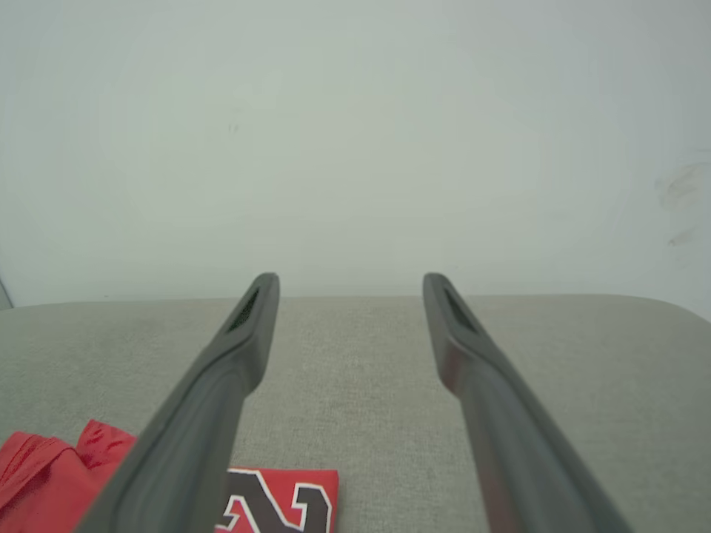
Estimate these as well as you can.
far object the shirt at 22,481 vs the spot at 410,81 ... The spot at 410,81
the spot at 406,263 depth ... 66.6 cm
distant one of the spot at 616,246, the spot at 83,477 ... The spot at 616,246
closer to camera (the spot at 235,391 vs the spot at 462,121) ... The spot at 235,391
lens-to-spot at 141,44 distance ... 58.4 cm
